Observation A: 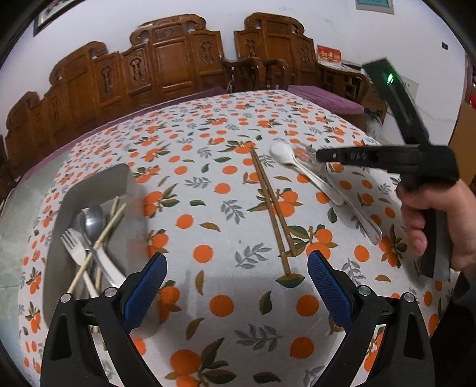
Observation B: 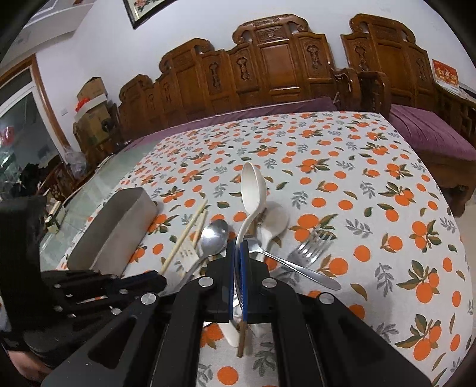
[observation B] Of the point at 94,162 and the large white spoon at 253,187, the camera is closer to the large white spoon at 253,187.
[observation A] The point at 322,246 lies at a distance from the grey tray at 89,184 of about 31.4 centimeters.
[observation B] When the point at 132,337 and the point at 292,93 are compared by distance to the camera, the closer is the point at 132,337.
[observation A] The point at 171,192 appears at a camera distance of 24.3 centimeters.
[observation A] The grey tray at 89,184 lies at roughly 20.1 centimeters from the camera.
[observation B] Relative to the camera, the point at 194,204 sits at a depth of 31.6 centimeters.
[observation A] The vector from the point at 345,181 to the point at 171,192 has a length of 25.7 centimeters.
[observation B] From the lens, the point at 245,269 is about 9.0 centimeters away.
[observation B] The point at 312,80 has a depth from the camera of 88.9 centimeters.
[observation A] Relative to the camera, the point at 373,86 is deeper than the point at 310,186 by 68.2 centimeters.
